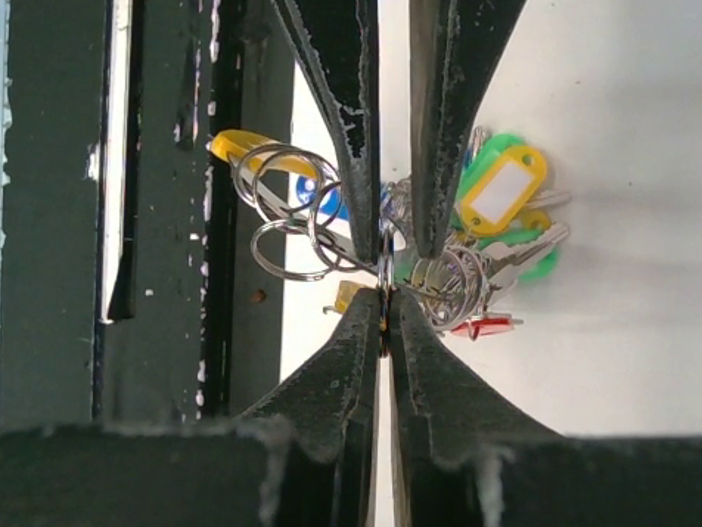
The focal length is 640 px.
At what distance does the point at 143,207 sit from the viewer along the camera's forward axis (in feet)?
1.096

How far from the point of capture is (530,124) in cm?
28.4

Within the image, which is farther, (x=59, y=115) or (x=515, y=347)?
(x=59, y=115)

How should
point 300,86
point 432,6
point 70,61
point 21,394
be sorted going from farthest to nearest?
point 21,394 > point 70,61 > point 300,86 > point 432,6

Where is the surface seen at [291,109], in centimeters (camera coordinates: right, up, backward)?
(-3.0, 7.8, -32.1)

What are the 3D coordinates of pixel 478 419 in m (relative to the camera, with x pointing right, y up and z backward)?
(0.015, -0.019, -0.077)

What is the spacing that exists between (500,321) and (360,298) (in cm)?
17.5

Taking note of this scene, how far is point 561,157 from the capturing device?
0.282 m

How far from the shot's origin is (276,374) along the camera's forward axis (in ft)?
1.107

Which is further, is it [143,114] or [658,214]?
[143,114]

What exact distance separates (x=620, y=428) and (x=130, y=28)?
310 mm

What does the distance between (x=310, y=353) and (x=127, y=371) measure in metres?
0.100

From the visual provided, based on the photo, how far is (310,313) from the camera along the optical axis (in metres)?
0.319

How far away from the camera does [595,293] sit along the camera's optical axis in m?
0.284

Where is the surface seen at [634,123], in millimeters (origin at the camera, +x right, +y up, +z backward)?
(127, 63, -273)

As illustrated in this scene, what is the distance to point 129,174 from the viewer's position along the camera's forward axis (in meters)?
0.335

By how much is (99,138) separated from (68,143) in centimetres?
1.9

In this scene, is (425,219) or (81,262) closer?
(425,219)

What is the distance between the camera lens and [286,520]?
0.034 meters

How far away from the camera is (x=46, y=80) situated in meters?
0.338

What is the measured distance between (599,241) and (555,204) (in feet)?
0.085

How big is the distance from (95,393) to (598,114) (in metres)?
0.290

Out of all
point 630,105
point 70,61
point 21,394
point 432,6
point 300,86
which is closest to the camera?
point 432,6
